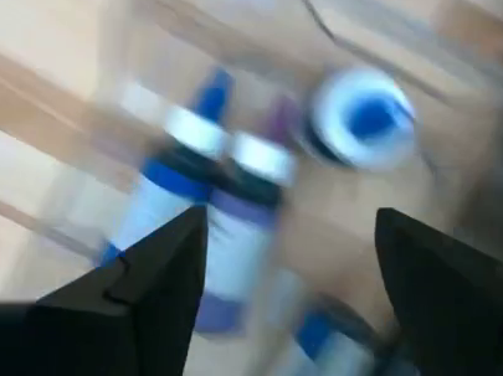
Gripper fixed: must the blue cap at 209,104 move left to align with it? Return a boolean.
false

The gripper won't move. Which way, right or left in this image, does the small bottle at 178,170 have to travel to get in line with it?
right

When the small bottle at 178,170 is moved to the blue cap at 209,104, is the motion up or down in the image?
up

